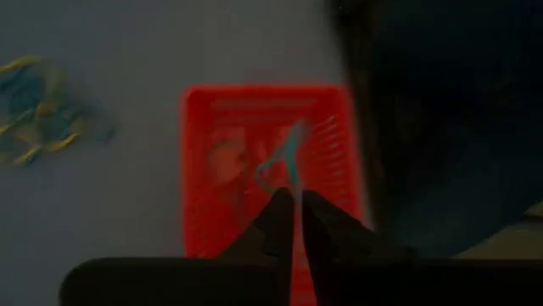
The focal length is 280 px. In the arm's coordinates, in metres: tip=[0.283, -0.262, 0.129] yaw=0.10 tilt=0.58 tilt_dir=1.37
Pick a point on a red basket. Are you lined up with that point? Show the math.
Red basket: pixel (238, 120)
Going straight down, the gripper lands at: (257, 208)
Offset right in the image ~ -0.019 m
Offset up in the image ~ 0.069 m
Image right, in the arm's axes = (cos(yaw), sin(yaw)) = (cos(0.10), sin(0.10)) = (0.995, 0.100)
Image up, in the arm's axes = (-sin(yaw), cos(yaw)) = (-0.100, 0.995)
Move = offset right * image right + offset up * image up = -0.019 * (0.995, 0.100) + 0.069 * (-0.100, 0.995) = (-0.026, 0.067) m
New position = tip + move = (0.283, -0.262) + (-0.026, 0.067) = (0.257, -0.195) m
Length of the move = sqrt((-0.026)**2 + 0.067**2) = 0.072 m
Lined up (within 0.02 m)? 0.072 >= 0.02, so no
